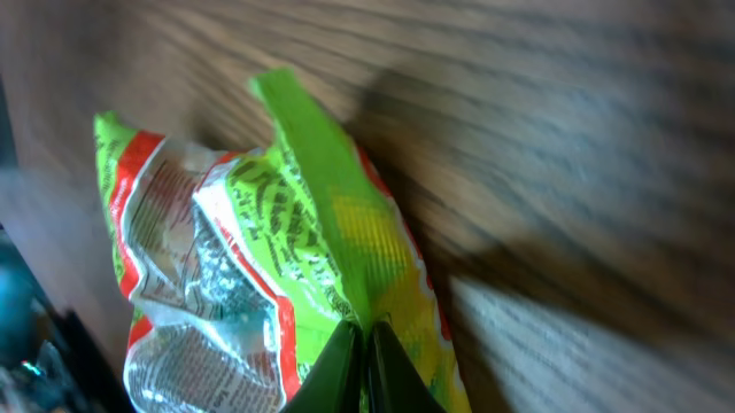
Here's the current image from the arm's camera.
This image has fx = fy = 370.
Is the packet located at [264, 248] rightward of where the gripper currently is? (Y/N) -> N
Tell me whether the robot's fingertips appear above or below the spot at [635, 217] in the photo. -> below
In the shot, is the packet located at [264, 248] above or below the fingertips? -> above
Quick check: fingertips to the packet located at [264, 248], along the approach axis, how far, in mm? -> 22 mm
